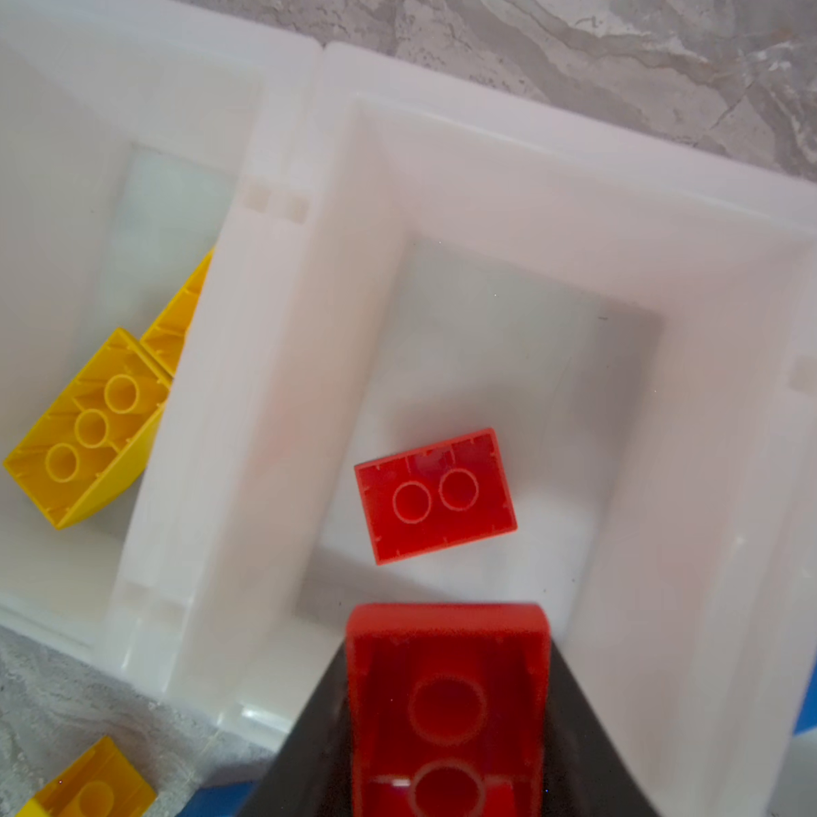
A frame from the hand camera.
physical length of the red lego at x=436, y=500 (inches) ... 1.9
